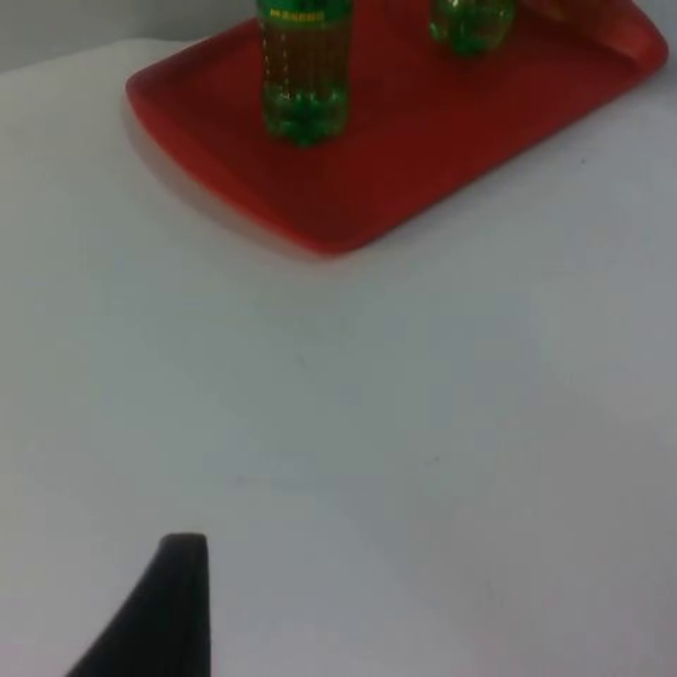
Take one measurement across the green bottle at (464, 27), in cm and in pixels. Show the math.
Actual size ≈ 6.1 cm
Opposite edges: (430, 27), (509, 27)
Size in pixels = 509 - 430 = 79 px
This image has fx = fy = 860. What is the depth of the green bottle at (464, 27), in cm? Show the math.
Depth = focal length × actual size / size in pixels = 860 × 6.1 / 79 = 66.4 cm
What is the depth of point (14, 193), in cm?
62.5
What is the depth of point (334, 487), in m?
0.449
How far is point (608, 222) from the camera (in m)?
0.563
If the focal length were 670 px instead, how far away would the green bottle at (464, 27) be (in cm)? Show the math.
Depth = focal length × actual size / size in pixels = 670 × 6.1 / 79 = 51.7 cm
